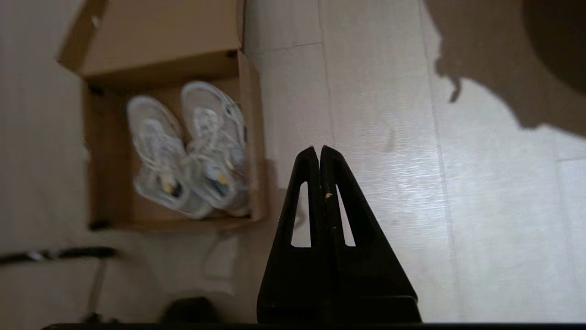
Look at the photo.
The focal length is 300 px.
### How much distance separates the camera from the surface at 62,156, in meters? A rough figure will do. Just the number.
0.73

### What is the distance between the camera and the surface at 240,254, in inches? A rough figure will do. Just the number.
26

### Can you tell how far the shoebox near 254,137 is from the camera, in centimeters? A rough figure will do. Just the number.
53

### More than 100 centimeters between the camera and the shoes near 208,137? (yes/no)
No.

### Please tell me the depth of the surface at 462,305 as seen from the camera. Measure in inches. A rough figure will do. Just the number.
23

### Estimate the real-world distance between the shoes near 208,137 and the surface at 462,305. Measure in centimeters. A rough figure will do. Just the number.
61

